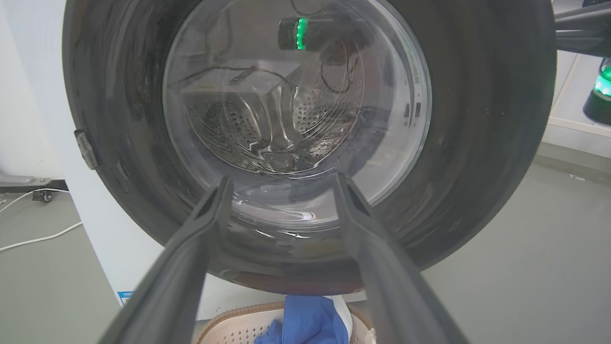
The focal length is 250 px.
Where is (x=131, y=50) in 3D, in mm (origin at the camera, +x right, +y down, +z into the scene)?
(-185, -130, 252)

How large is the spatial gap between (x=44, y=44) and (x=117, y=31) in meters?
0.091

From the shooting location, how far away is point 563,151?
141.9cm

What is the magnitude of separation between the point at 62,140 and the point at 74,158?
27 mm

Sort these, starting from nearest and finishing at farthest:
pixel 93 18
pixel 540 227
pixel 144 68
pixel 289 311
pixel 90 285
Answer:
pixel 93 18 → pixel 144 68 → pixel 289 311 → pixel 90 285 → pixel 540 227

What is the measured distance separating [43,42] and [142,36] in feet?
0.358

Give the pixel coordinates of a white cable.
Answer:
[18, 244]

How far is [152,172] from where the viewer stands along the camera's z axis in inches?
12.56

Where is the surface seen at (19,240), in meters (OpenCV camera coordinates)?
(-0.878, 0.212, 0.700)

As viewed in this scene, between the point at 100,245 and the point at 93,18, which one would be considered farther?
the point at 100,245

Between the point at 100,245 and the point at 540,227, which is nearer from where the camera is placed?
the point at 100,245

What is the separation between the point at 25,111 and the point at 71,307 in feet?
2.207

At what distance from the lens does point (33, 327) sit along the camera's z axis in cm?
50.0

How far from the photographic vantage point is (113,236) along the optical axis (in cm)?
38.0

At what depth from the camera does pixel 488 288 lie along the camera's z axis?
0.686 m

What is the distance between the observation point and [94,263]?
65.8cm

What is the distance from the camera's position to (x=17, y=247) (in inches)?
26.69

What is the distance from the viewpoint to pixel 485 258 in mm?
780
